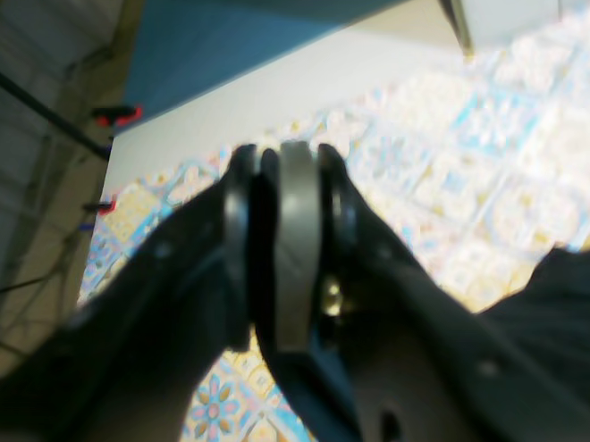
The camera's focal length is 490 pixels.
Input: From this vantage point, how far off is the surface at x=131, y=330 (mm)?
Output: about 66 mm
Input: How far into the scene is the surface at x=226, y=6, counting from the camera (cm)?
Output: about 100.6 cm
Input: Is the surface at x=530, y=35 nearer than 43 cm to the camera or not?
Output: no
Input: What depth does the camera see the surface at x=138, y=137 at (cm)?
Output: about 93.4 cm
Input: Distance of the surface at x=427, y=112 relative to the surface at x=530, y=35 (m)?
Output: about 0.150 m
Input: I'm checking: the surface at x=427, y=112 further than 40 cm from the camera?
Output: yes
